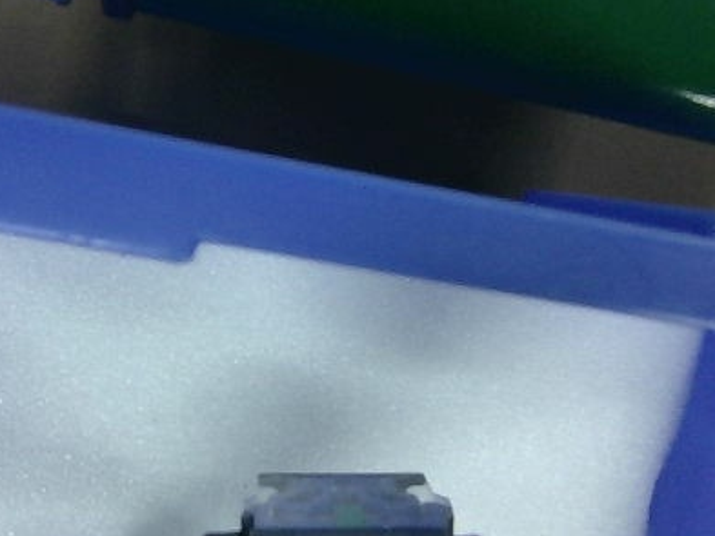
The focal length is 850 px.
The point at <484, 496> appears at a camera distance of 9.4 in.
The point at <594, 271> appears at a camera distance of 4.3 in.
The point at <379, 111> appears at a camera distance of 9.3 in.
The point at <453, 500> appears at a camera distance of 9.3 in.
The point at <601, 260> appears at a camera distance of 4.3 in.
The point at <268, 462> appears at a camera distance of 8.9 in.
